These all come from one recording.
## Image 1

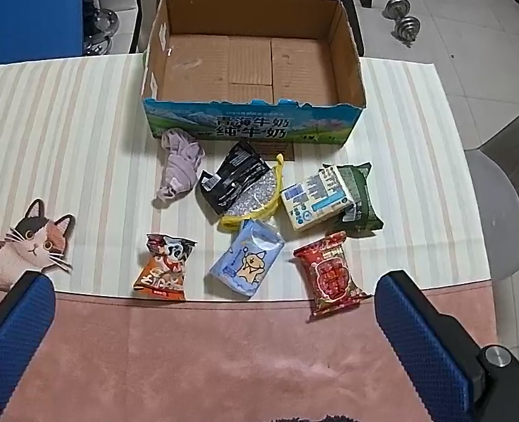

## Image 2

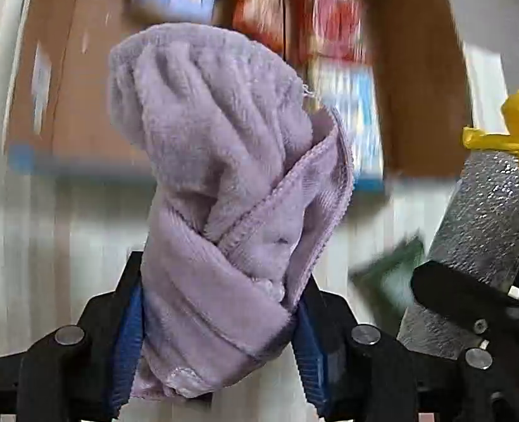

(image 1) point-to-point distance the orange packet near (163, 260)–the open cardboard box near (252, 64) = 15.4 in.
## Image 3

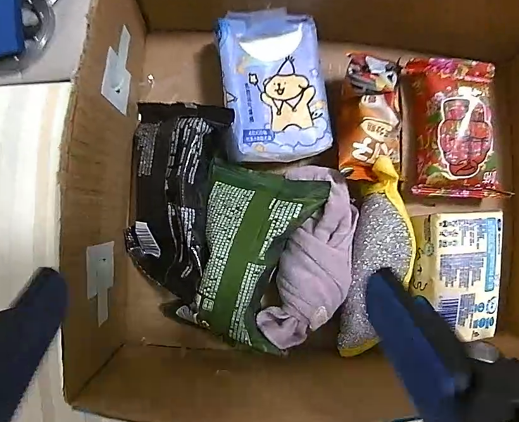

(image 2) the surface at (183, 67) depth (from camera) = 3.1 in.
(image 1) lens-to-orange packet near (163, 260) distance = 20.4 in.
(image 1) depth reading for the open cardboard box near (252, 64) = 26.8 in.
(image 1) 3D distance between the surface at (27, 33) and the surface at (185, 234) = 32.7 in.
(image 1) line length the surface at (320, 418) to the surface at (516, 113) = 73.8 in.
